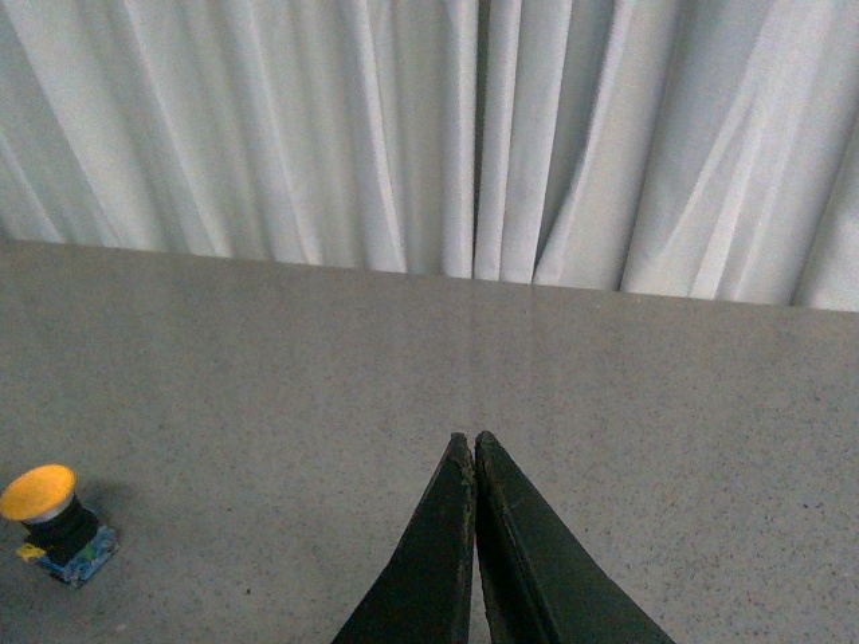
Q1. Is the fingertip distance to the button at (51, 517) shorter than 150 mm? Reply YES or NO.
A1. NO

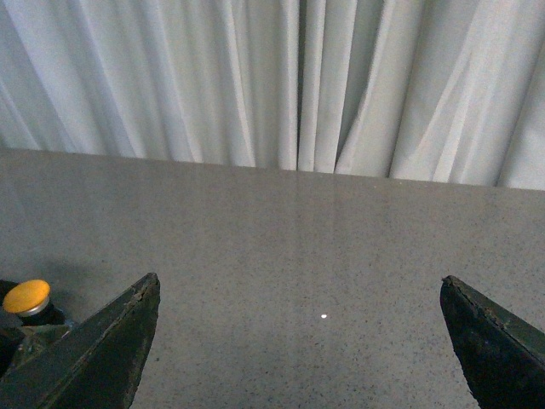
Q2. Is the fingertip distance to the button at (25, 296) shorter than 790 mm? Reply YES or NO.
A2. YES

